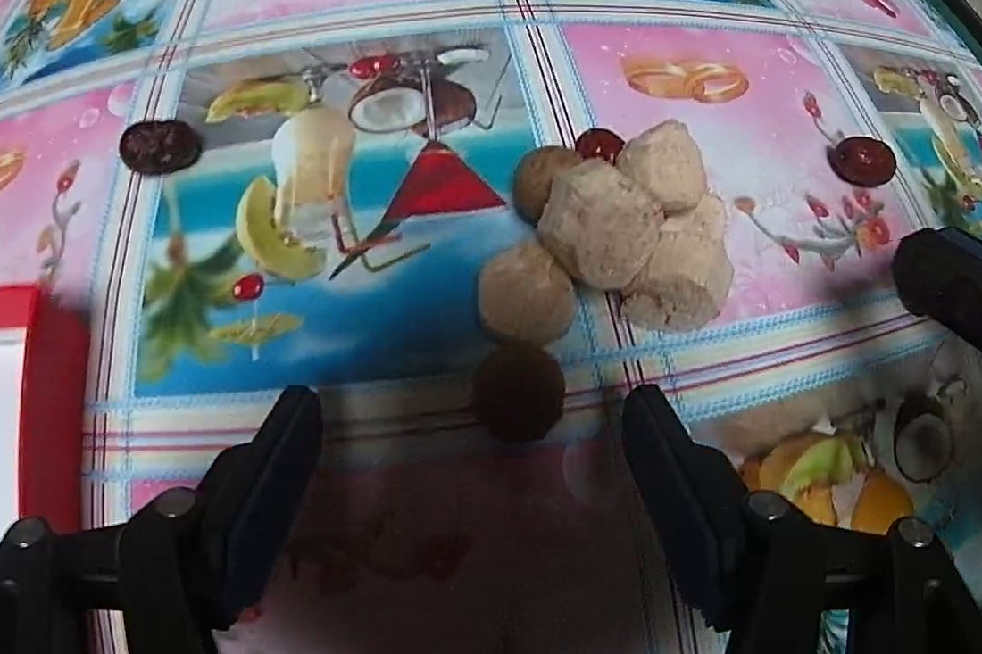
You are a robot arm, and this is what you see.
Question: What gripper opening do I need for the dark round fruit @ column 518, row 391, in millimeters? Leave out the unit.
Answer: 20

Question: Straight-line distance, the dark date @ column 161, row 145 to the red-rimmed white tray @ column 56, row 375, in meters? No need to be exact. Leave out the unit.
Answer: 0.08

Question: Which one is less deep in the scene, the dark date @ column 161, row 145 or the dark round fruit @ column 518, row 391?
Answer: dark round fruit

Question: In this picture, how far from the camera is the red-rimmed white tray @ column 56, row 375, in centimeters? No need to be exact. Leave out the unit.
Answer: 11

